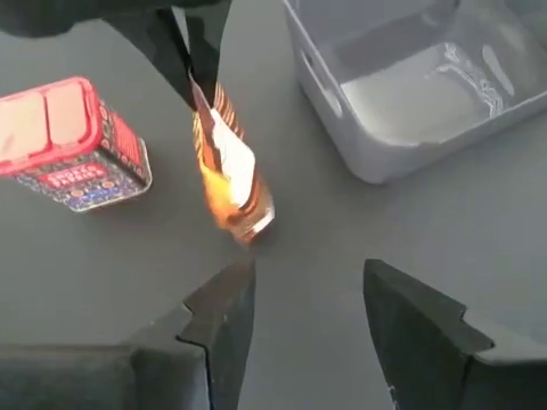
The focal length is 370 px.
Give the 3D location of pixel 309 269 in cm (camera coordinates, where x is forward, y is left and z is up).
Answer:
(25.4, -2.5, -4.4)

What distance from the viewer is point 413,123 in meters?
0.279

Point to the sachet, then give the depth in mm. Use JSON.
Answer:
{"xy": [229, 181], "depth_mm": 192}

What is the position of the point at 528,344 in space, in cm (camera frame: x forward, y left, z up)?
(6.1, -4.3, -2.3)

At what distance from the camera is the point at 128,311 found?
0.255m

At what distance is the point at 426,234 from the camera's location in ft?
0.836

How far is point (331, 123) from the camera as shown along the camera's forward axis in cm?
25.7

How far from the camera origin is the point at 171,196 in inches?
10.93

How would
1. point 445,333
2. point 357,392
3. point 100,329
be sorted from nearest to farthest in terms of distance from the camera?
point 445,333, point 357,392, point 100,329

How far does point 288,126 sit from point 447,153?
116 mm

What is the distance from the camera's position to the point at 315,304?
247mm

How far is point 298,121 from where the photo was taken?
0.288m

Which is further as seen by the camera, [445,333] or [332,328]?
[332,328]

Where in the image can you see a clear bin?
[446, 79]

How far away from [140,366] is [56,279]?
0.901 feet

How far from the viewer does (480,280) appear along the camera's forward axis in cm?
24.3

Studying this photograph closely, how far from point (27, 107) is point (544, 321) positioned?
33.7 cm

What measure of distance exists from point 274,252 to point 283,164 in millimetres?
66

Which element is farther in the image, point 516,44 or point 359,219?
point 516,44
